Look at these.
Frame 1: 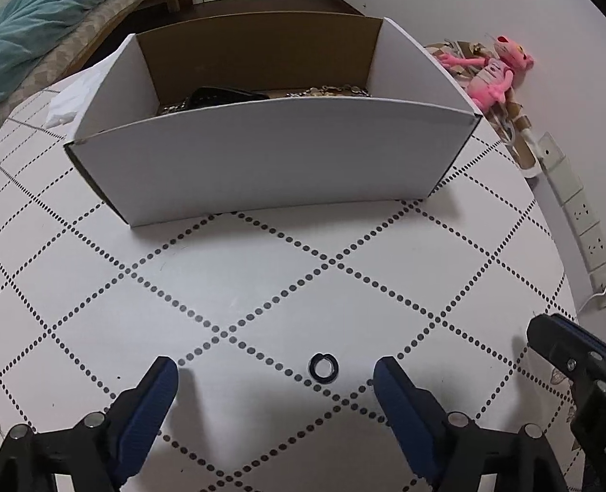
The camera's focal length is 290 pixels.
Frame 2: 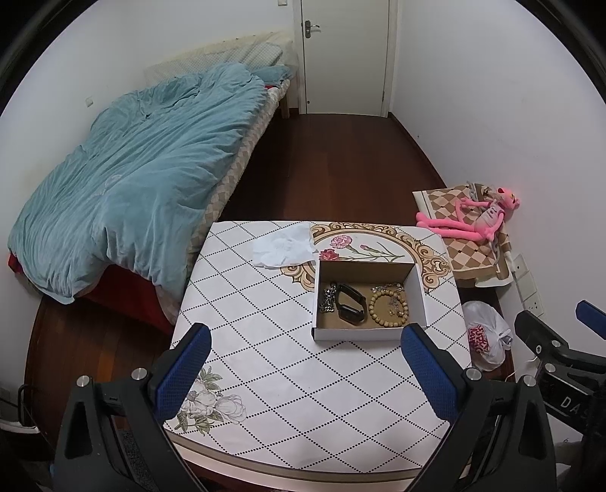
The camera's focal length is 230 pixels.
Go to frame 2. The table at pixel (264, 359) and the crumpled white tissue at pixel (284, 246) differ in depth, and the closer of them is the table.
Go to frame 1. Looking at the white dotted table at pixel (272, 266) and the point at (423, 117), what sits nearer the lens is the point at (423, 117).
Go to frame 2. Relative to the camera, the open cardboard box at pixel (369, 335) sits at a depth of 32.6 centimetres.
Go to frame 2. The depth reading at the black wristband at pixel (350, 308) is 36.3 centimetres.
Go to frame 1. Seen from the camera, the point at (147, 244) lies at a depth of 13.9 centimetres.
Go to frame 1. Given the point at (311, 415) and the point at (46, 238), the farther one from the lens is the point at (46, 238).
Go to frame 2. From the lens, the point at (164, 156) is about 48.4 centimetres away.
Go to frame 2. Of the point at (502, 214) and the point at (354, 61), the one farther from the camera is the point at (354, 61).
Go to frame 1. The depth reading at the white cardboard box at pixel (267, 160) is 12.0 centimetres.
